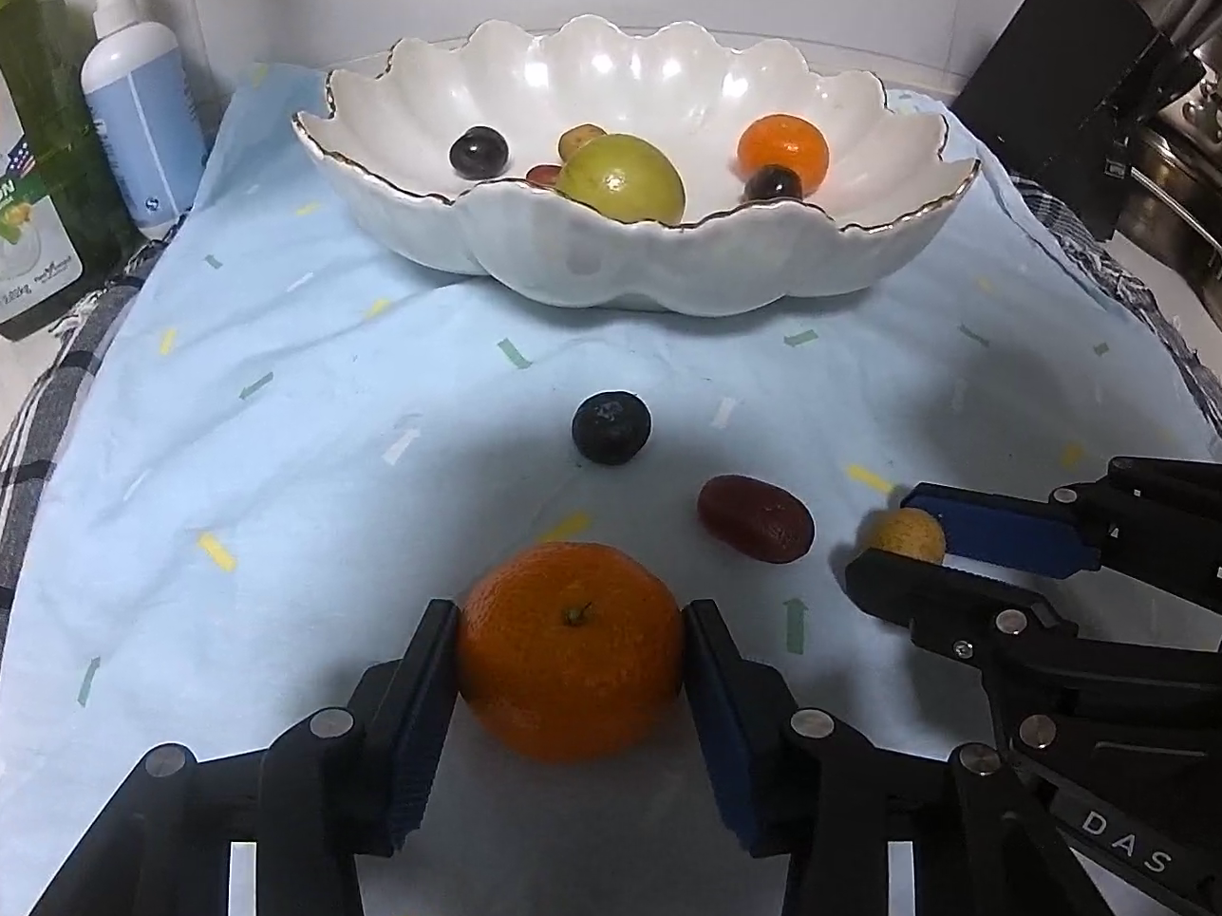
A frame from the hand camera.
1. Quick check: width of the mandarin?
~4.2 centimetres.
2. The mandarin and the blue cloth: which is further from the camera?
The blue cloth.
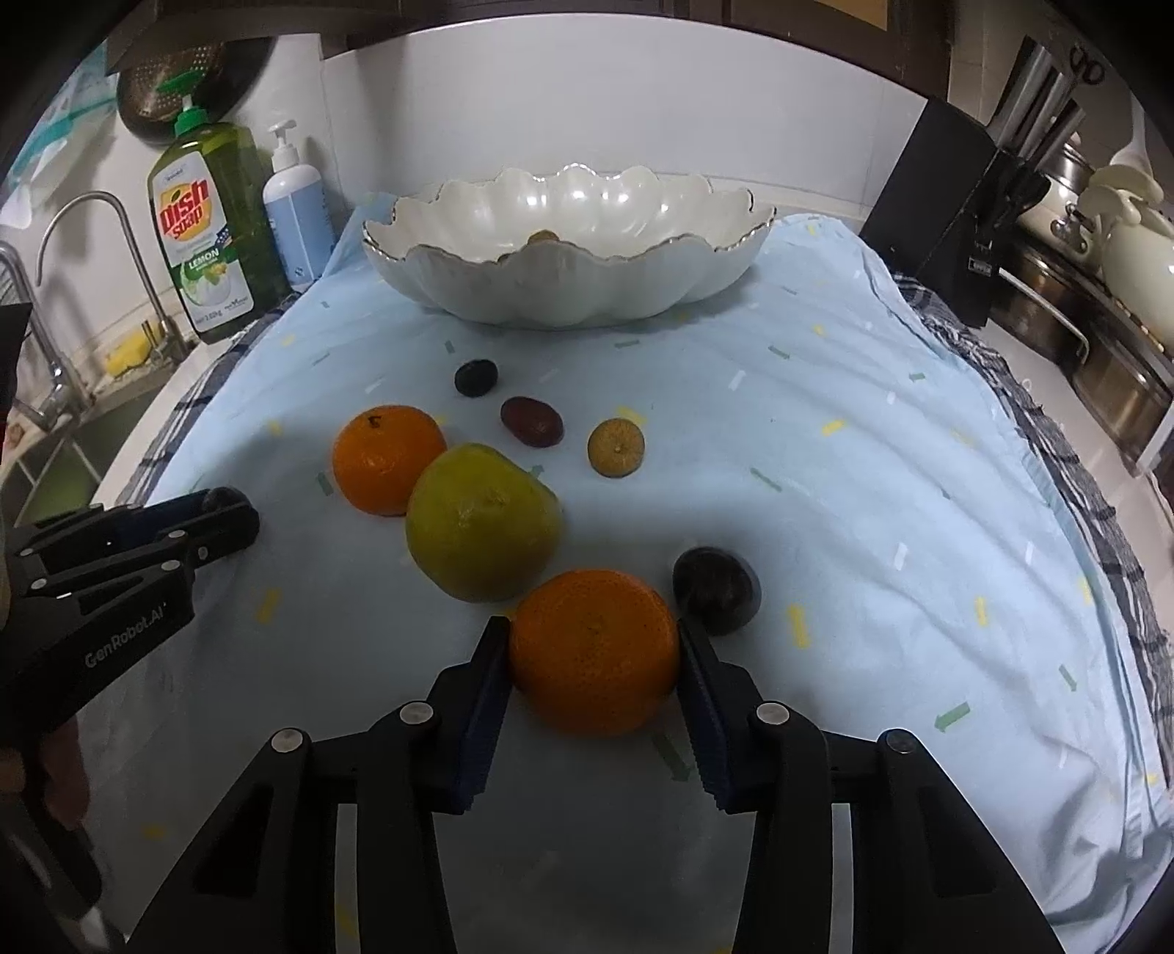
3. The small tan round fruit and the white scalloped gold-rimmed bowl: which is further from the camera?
The white scalloped gold-rimmed bowl.
